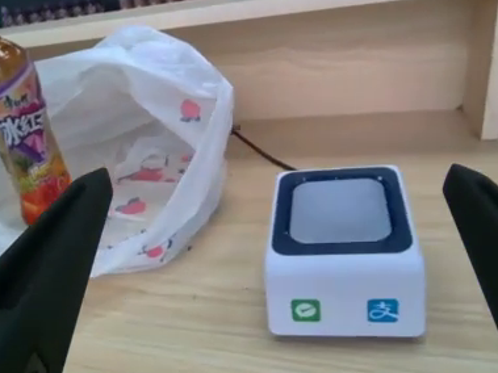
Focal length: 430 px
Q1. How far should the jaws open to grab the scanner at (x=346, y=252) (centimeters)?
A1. 9.1

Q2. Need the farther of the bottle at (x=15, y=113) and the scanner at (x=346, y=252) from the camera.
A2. bottle

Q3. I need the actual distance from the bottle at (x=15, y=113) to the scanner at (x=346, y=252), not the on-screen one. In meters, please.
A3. 0.323

